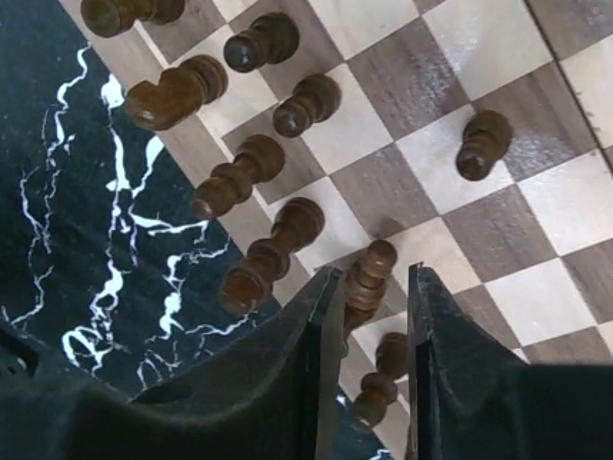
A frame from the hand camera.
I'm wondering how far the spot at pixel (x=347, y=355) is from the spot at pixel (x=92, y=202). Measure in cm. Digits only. 14.8
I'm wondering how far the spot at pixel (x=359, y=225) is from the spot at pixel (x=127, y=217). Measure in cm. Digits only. 13.2
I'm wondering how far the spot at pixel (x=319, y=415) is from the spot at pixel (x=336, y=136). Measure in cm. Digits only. 11.5
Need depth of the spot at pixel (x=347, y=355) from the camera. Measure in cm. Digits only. 25.0
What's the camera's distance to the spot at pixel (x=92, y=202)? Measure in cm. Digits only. 31.4
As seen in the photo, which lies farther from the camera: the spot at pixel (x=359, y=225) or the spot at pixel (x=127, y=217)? spot at pixel (x=127, y=217)
